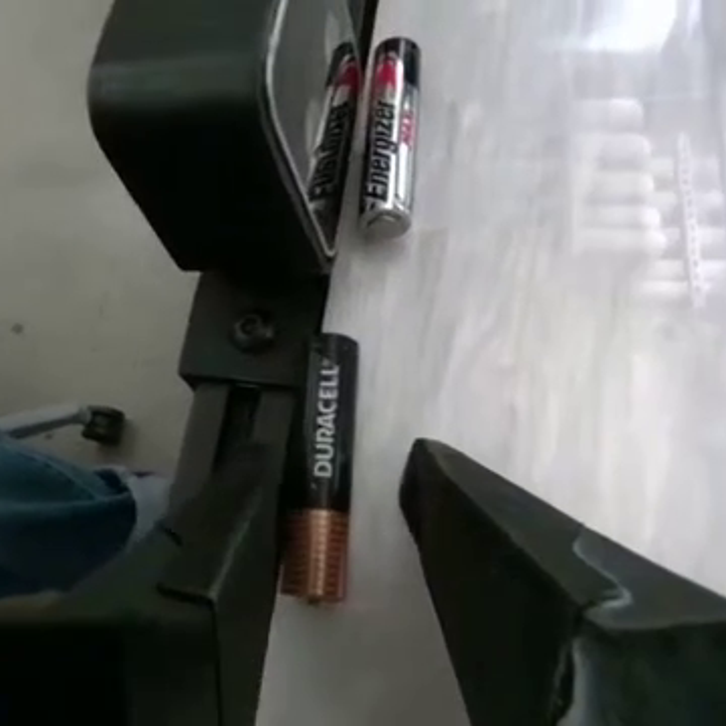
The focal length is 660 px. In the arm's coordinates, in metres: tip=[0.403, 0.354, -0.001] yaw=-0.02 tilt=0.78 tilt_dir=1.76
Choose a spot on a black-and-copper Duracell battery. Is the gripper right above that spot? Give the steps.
Black-and-copper Duracell battery: pixel (313, 581)
Going straight down, the gripper lands at: (359, 475)
Gap right in the picture ≈ -0.006 m
Gap up in the picture ≈ -0.018 m
Picture right, in the arm's axes = (cos(yaw), sin(yaw)) = (cos(-0.02), sin(-0.02)) = (1.000, -0.020)
Picture up, in the arm's axes = (-sin(yaw), cos(yaw)) = (0.020, 1.000)
Move = gap right · picture right + gap up · picture up = -0.006 · (1.000, -0.020) + (-0.018) · (0.020, 1.000) = (-0.006, -0.018) m
Target = tip + move = (0.403, 0.354) + (-0.006, -0.018) = (0.397, 0.336) m
Distance to move = √((-0.006)² + (-0.018)²) = 0.019 m
Lined up (within 0.02 m)? 0.019 < 0.02, so yes
